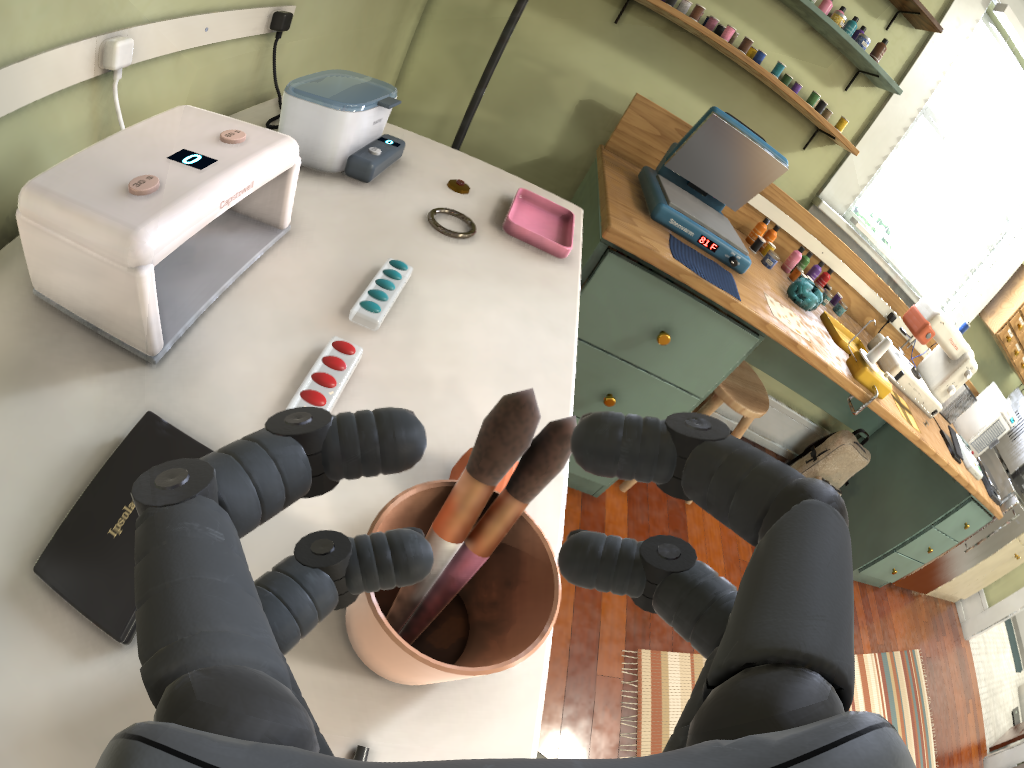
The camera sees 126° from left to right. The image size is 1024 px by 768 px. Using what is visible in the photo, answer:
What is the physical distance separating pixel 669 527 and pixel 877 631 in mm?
1373

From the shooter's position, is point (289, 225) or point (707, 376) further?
point (707, 376)

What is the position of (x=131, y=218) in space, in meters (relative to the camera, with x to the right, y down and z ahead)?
(-0.218, -0.095, 0.193)

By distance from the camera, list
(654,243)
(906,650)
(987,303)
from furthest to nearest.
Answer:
(906,650)
(987,303)
(654,243)

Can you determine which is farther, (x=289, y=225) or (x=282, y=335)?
(x=289, y=225)

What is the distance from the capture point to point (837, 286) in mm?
1315

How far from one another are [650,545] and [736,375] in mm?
1312

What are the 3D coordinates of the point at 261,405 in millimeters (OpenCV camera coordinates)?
(-162, 14, 272)

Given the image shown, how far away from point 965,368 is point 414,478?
68.05 inches

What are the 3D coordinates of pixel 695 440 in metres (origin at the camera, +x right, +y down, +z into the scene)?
(0.040, 0.012, 0.096)

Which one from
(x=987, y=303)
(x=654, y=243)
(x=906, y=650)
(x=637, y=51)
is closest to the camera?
(x=654, y=243)

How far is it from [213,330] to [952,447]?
1.969 m

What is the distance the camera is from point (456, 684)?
214 millimetres

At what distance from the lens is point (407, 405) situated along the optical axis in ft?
1.066

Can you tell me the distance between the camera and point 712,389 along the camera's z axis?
101.0 centimetres

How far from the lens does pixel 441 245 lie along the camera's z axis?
18.79 inches

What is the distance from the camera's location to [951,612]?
1885mm

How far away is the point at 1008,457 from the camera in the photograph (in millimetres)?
1288

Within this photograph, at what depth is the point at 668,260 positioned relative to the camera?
2.581 ft

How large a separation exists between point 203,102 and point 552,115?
1.004 meters

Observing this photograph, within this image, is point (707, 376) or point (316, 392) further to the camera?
point (707, 376)

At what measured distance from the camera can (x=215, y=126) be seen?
288 millimetres

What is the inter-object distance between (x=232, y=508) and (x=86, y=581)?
18.4 centimetres
